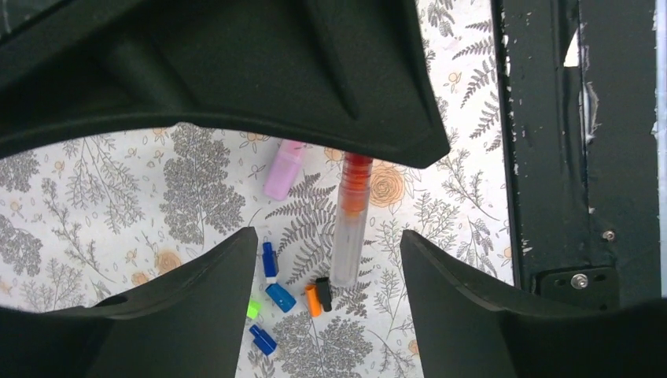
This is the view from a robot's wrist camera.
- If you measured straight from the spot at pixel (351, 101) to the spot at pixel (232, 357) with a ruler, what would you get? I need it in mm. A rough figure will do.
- 91 mm
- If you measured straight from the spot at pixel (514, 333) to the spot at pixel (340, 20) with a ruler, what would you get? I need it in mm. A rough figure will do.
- 77 mm
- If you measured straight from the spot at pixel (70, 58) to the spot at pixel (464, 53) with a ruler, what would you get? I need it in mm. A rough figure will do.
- 303 mm
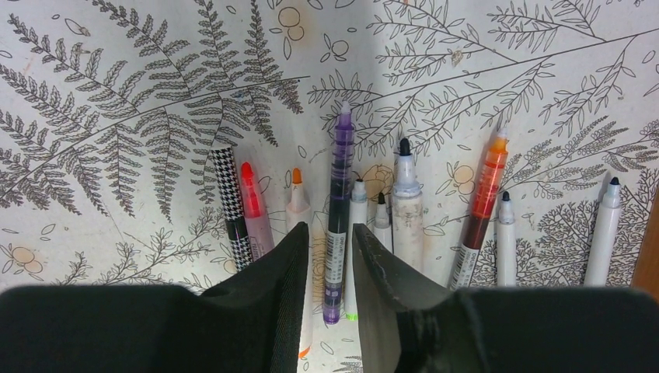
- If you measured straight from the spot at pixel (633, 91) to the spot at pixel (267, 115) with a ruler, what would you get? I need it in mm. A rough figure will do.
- 173 mm
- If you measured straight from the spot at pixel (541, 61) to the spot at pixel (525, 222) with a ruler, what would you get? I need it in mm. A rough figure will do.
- 82 mm
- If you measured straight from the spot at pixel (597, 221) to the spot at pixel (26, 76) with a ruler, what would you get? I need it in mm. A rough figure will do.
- 282 mm
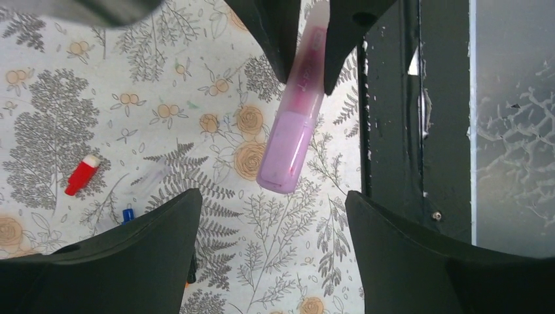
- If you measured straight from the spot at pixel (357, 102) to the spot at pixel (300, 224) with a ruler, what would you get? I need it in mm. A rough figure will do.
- 142 mm
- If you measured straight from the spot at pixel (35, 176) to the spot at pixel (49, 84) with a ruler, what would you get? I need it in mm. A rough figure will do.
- 86 mm
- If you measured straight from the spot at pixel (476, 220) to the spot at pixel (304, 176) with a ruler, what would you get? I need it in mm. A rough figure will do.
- 210 mm
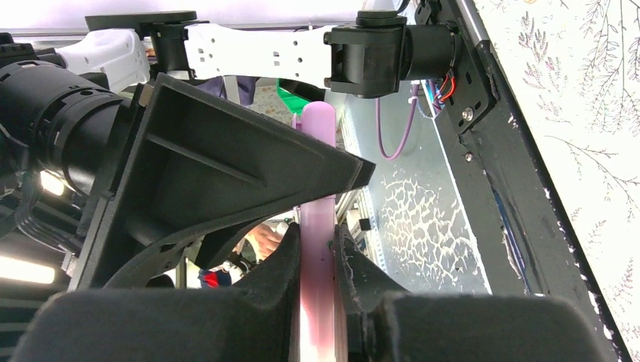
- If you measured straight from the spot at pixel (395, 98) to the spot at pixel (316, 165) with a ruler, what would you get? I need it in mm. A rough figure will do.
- 490 mm
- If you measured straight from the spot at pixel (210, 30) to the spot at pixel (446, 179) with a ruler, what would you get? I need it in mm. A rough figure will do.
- 348 mm
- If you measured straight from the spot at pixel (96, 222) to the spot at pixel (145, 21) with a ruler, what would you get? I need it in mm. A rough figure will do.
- 357 mm
